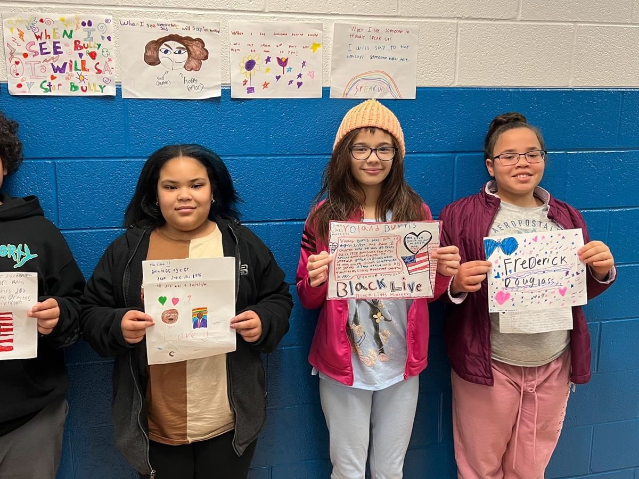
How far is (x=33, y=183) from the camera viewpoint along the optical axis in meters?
1.55

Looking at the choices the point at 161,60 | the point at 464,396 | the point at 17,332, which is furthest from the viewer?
the point at 464,396

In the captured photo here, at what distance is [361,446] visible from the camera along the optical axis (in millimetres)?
1730

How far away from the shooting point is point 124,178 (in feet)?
5.29

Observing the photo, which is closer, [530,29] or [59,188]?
[59,188]

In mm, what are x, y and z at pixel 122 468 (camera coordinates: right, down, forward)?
(-703, 815, 1784)

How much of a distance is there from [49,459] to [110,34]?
1297 millimetres

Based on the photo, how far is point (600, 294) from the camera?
2063 millimetres

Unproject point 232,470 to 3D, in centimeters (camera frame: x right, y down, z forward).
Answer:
(-27, 71, 155)

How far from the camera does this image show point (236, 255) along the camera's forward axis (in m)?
1.51

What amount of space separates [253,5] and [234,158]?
500 millimetres

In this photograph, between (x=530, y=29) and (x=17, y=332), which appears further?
(x=530, y=29)

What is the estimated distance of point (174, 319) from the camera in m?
1.37

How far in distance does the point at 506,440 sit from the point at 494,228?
76 cm

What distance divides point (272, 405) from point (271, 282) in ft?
1.84

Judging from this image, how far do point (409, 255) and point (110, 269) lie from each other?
0.89 metres

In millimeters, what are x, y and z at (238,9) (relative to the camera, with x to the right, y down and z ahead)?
(-262, -743, 1601)

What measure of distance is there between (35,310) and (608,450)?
90.7 inches

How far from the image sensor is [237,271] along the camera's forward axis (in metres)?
1.50

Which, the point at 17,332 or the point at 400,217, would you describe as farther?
the point at 400,217

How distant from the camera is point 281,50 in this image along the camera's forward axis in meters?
1.65

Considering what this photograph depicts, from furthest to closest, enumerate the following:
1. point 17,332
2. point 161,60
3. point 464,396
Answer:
point 464,396 > point 161,60 > point 17,332

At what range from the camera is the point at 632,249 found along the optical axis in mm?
2087
